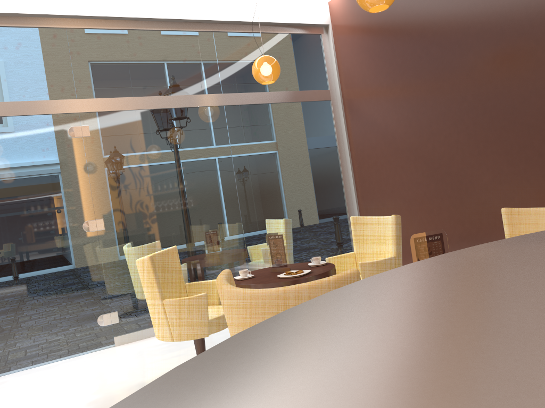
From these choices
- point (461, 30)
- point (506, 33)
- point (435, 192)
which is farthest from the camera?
point (435, 192)

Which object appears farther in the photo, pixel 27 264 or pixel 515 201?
pixel 27 264

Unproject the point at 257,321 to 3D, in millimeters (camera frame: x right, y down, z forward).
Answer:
(-53, 424, 1697)

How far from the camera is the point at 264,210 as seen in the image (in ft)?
19.2

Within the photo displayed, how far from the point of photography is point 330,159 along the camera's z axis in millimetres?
6308

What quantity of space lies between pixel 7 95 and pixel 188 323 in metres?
3.05

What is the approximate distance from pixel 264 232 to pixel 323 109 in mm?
1864

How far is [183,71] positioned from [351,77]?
2151mm

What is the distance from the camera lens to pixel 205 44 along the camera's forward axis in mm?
5625

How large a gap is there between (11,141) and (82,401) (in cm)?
266

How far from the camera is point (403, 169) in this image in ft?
18.0

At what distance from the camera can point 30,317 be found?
15.3 feet

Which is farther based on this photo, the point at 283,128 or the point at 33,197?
the point at 283,128

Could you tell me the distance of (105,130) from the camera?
16.6 ft

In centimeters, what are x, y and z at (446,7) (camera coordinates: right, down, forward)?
(169, -192, 459)

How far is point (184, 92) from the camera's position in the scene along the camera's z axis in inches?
216

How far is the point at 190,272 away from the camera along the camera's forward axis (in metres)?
5.39

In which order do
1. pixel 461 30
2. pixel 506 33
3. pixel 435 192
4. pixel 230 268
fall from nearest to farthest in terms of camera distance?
pixel 506 33 < pixel 461 30 < pixel 435 192 < pixel 230 268

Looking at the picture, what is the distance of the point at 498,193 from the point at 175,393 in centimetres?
441

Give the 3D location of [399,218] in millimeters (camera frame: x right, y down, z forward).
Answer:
(1078, 124, 3992)

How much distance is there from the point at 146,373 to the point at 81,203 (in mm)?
1951

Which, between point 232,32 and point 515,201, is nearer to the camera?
point 515,201

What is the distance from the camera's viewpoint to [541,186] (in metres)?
3.91
